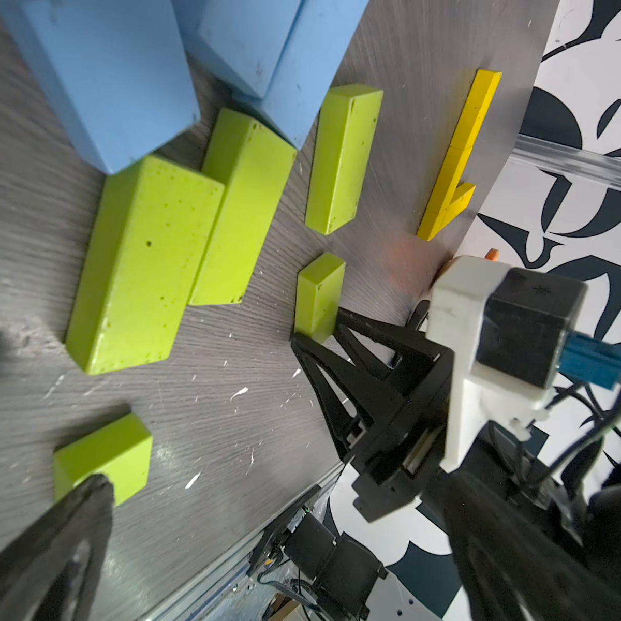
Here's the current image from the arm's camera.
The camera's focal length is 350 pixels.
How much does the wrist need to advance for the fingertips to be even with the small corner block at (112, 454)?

Approx. 25 mm.

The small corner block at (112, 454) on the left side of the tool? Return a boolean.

True

